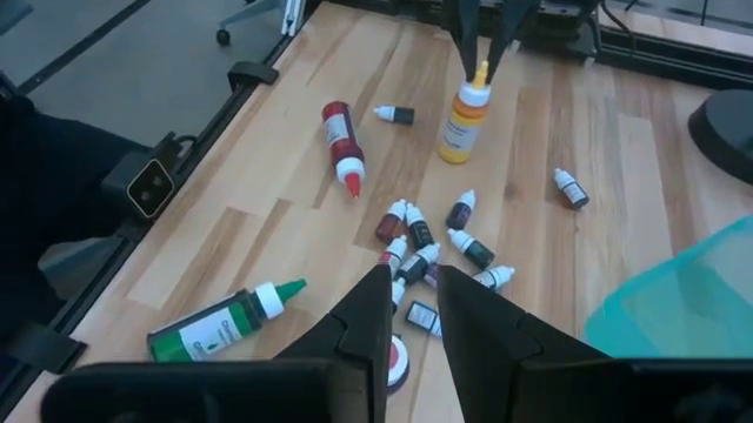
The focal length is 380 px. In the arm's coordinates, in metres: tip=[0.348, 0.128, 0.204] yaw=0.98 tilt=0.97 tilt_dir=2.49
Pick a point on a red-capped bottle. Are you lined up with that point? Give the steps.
Red-capped bottle: at (399, 363)
Going straight down, the gripper lands at: (365, 401)
Gap right in the image: about 0.013 m
Gap up in the image: about 0.006 m
Image right, in the arm's axes = (cos(yaw), sin(yaw)) = (cos(0.98), sin(0.98)) = (0.557, 0.830)
Image up, in the arm's axes = (-sin(yaw), cos(yaw)) = (-0.830, 0.557)
Move = gap right * image right + gap up * image up = 0.013 * (0.557, 0.830) + 0.006 * (-0.830, 0.557) = (0.002, 0.014) m
Target = tip + move = (0.348, 0.128) + (0.002, 0.014) = (0.350, 0.142) m
Length of the move = sqrt(0.002^2 + 0.014^2) = 0.014 m
Lined up (within 0.02 m)? 0.014 < 0.02, so yes
